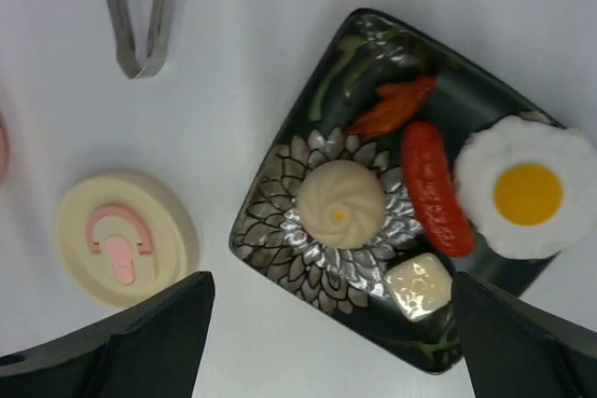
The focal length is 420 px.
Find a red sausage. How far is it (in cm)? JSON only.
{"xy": [434, 188], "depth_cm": 25.9}
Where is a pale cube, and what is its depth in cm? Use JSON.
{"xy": [418, 285], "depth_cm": 28.4}
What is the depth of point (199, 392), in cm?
38.7
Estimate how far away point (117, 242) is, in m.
0.327
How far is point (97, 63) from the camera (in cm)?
30.1
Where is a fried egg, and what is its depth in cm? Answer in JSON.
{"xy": [531, 193], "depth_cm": 25.8}
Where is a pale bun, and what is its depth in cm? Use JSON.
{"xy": [341, 204], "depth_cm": 26.1}
